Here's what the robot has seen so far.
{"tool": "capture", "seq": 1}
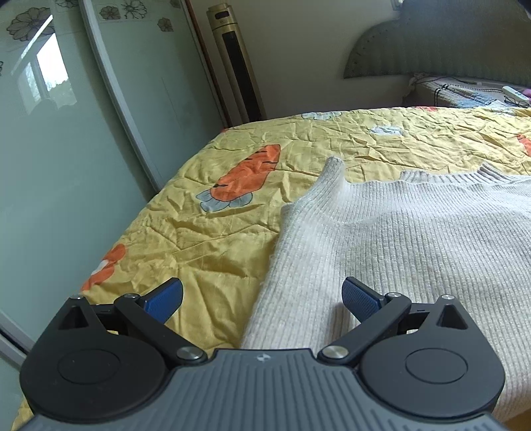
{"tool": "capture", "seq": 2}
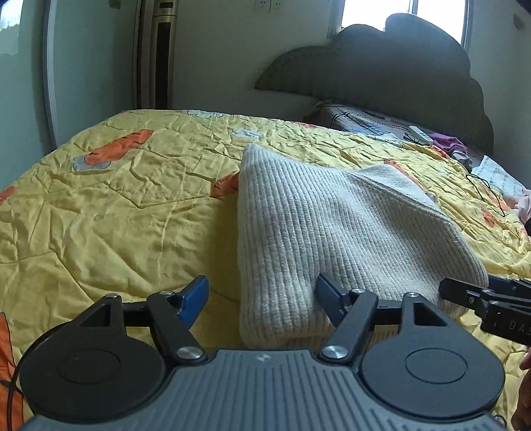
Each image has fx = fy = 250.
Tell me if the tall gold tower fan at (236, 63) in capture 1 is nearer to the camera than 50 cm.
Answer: No
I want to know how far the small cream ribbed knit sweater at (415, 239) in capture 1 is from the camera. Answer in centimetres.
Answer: The camera is 17 cm from the small cream ribbed knit sweater at (415, 239) in capture 1.
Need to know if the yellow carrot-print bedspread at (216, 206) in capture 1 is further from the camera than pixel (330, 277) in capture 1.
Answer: Yes
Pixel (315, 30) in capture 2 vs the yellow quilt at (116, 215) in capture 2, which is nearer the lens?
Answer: The yellow quilt at (116, 215) in capture 2 is in front.
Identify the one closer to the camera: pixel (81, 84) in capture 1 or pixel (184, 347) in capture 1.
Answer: Pixel (184, 347) in capture 1, by the look of it.
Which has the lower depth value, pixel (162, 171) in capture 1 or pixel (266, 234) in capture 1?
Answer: pixel (266, 234) in capture 1
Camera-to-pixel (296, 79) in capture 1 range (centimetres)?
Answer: 118 cm.
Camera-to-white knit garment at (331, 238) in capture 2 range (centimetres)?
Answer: Roughly 18 cm.
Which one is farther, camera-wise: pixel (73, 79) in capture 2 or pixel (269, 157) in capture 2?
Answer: Pixel (73, 79) in capture 2 is further.
